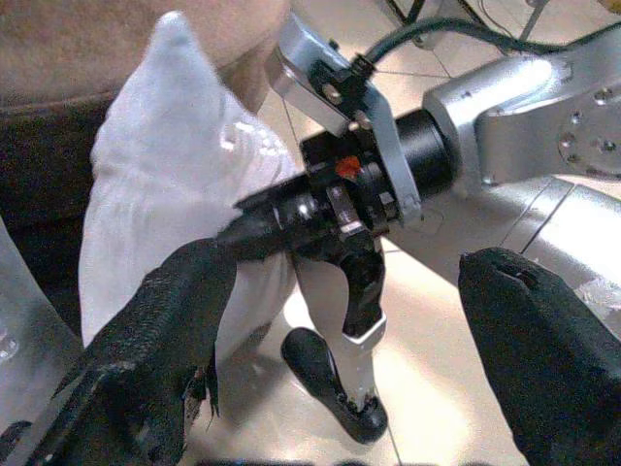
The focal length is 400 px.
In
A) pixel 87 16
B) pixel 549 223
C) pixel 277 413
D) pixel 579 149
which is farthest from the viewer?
pixel 277 413

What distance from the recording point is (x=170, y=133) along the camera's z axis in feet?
0.847

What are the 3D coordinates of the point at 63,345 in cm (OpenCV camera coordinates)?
(-22.5, 10.0, 35.3)

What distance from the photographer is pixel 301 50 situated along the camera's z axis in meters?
0.167

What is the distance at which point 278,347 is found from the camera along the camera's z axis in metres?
0.654

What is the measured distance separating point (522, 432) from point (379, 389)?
60.6 cm

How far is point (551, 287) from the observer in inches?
2.98

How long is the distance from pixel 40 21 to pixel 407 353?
0.631 m

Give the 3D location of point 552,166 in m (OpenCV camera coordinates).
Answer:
(0.107, -0.030, 0.176)

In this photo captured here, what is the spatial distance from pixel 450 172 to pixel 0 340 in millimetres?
321

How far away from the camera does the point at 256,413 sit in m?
0.592

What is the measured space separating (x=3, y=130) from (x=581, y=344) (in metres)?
0.366

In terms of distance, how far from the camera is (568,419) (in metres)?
0.065

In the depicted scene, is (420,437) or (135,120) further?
(420,437)

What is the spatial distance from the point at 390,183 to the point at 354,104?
0.130 feet

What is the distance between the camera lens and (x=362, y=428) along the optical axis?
1.913 feet

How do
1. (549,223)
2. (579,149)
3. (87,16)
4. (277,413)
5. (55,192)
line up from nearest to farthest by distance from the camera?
(579,149) < (549,223) < (87,16) < (55,192) < (277,413)

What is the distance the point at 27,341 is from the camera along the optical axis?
30.5 centimetres

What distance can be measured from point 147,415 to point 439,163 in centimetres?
16.8

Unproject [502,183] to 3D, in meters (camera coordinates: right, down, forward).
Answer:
(0.091, -0.024, 0.190)

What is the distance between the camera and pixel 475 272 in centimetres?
9.5

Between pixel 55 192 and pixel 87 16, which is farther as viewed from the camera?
pixel 55 192

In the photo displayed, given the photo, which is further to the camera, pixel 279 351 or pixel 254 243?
pixel 279 351
